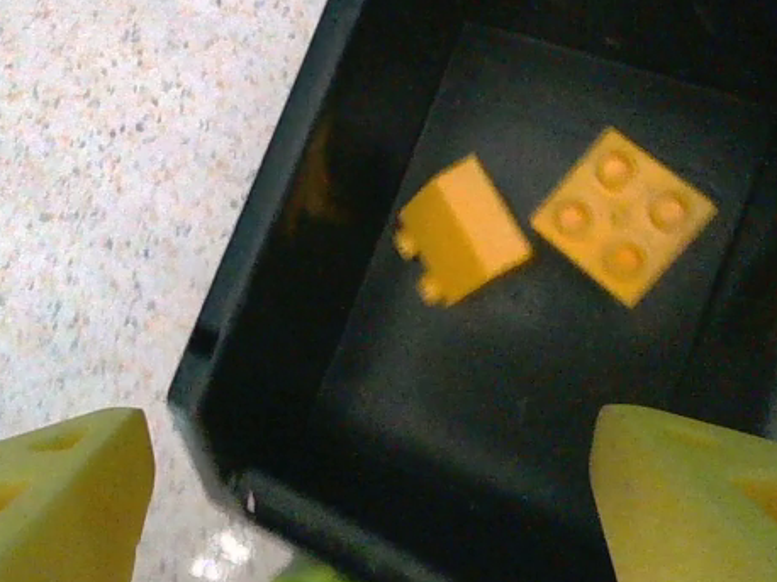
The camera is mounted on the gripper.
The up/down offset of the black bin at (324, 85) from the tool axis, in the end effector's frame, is 2.7cm up.
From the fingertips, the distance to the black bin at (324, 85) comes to 8.3cm.
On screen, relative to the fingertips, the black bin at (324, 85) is higher.
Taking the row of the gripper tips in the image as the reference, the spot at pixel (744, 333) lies above it.
